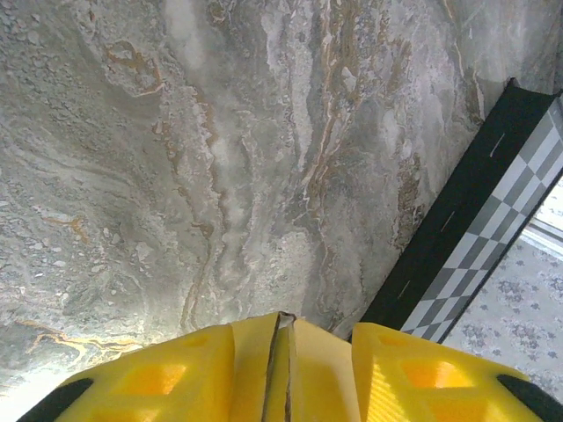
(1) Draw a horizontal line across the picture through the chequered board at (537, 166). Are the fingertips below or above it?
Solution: In the picture, the fingertips are below the chequered board at (537, 166).
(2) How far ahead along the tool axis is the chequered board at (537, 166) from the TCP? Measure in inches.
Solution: Roughly 10.3 in.
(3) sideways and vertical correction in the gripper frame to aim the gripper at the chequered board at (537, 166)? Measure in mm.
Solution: The gripper should go 247 mm to the right and 35 mm down.
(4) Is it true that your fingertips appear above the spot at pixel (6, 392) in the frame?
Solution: Yes.
